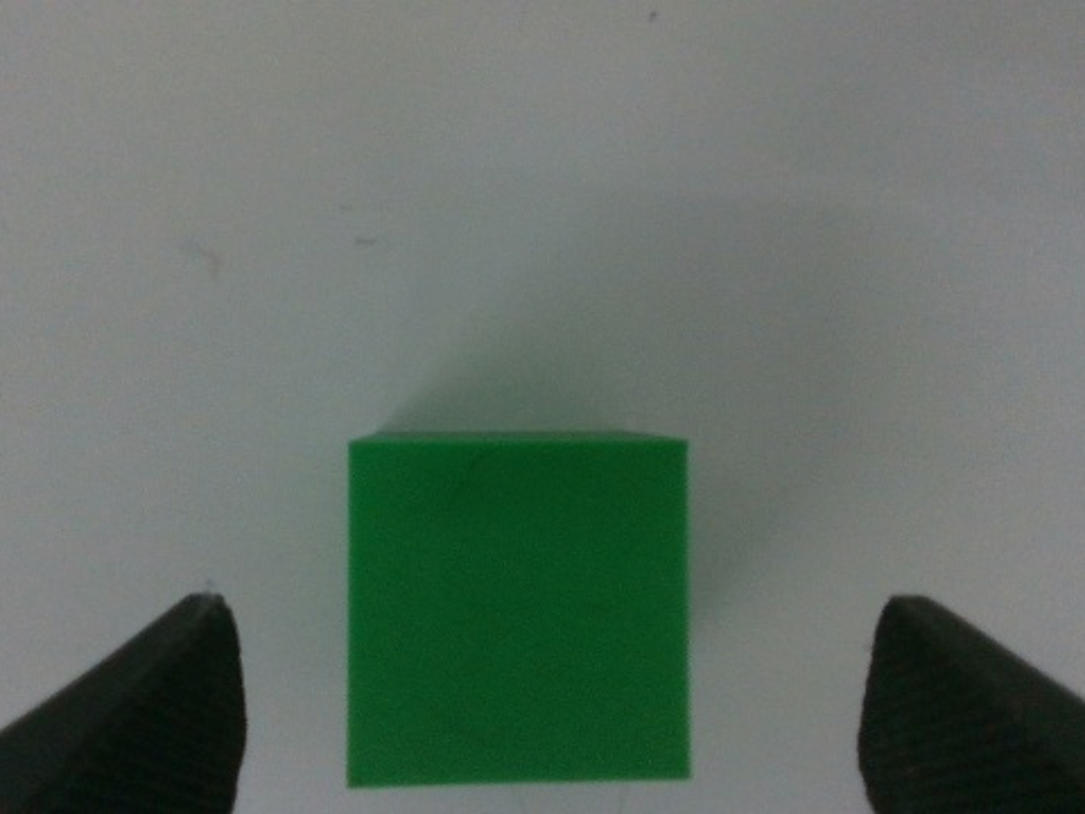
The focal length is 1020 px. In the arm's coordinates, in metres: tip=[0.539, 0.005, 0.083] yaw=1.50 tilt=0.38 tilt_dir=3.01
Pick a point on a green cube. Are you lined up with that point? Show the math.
Green cube: pixel (521, 609)
Where the gripper would land: (540, 631)
Gap right in the picture ~ -0.002 m
Gap up in the picture ~ 0.004 m
Picture right, in the arm's axes = (cos(yaw), sin(yaw)) = (cos(1.50), sin(1.50)) = (0.071, 0.997)
Picture up, in the arm's axes = (-sin(yaw), cos(yaw)) = (-0.997, 0.071)
Move = gap right * picture right + gap up * picture up = -0.002 * (0.071, 0.997) + 0.004 * (-0.997, 0.071) = (-0.004, -0.002) m
Goal = tip + move = (0.539, 0.005) + (-0.004, -0.002) = (0.535, 0.003) m
Distance to move = sqrt((-0.004)**2 + (-0.002)**2) = 0.004 m
Lined up (within 0.02 m)? 0.004 < 0.02, so yes
